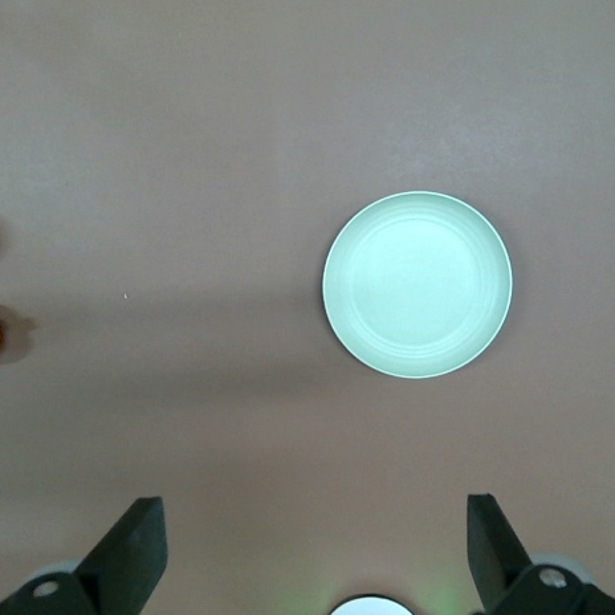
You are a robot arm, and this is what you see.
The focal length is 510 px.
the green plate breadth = 8.9 in
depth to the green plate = 24.7 in
